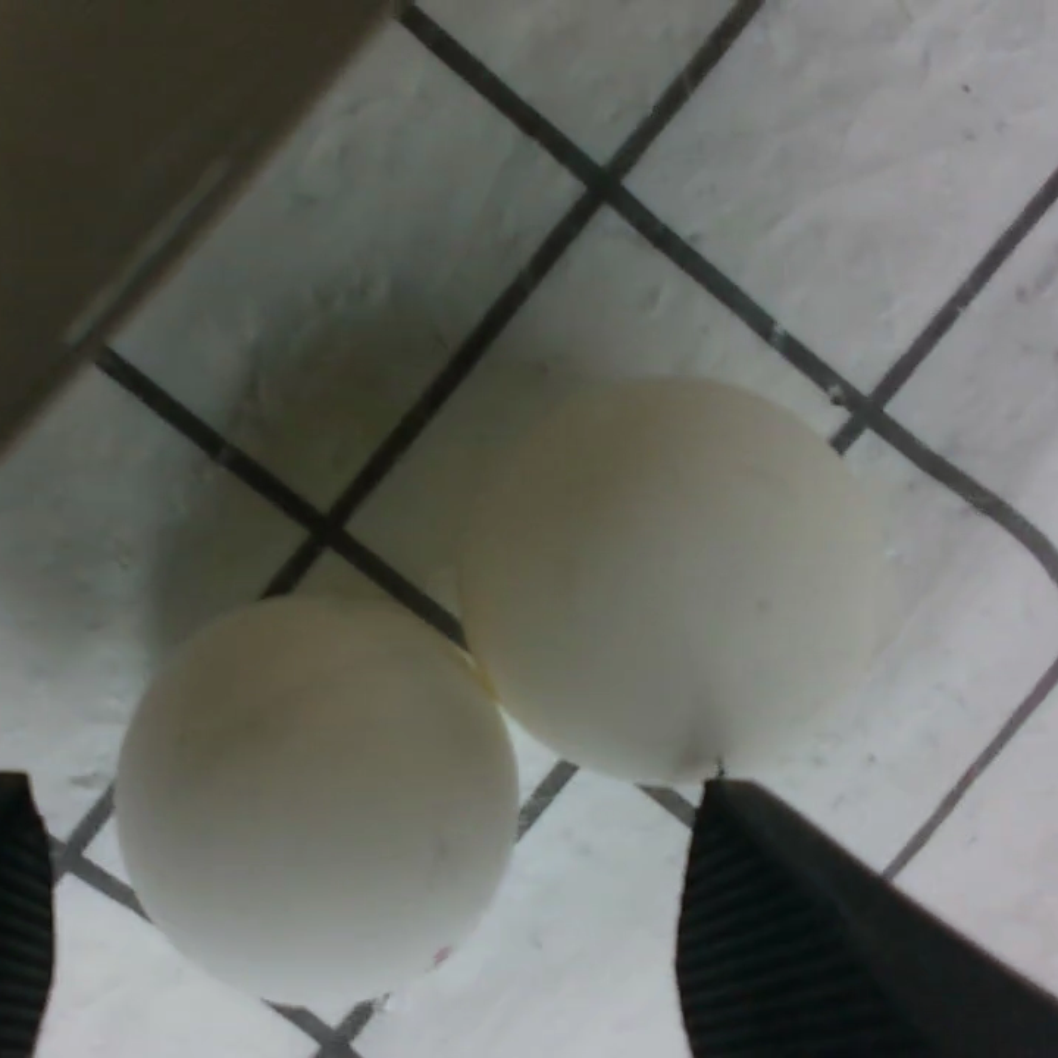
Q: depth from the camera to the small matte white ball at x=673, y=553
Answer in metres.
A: ~0.12 metres
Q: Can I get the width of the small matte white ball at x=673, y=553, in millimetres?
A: ~41 millimetres
